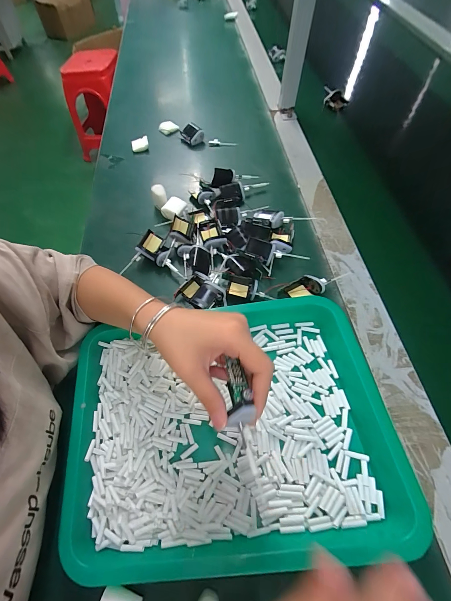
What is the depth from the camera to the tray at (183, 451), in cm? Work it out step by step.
Opposite edges: (59, 518), (431, 518)
Actual size parallel to the image plane ~ 40.3 cm
Size in the image = 431 - 59 = 372 px
Focal length ~ 270 px
Distance from the camera = focal length * actual size / size in the image = 270 * 40.3 / 372 = 29.2 cm
